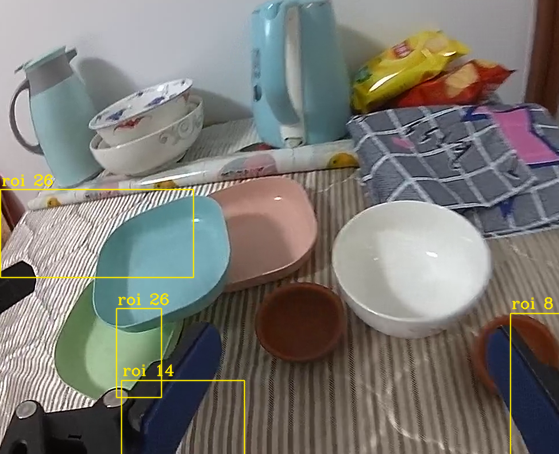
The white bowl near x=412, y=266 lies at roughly 29.4 cm from the camera.
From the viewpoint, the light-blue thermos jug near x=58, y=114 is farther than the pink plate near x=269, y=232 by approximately 10.5 cm.
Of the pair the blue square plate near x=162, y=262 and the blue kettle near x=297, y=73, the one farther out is the blue kettle.
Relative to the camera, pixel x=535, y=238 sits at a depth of 30.2 cm.
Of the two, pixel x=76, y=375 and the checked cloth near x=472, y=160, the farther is the checked cloth near x=472, y=160.
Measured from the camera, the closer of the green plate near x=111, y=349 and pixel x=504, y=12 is the green plate near x=111, y=349.
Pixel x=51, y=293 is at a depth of 39.7 cm.
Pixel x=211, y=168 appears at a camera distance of 46.5 cm.
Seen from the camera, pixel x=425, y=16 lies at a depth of 46.9 cm.
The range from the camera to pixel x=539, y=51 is 43.9 cm.
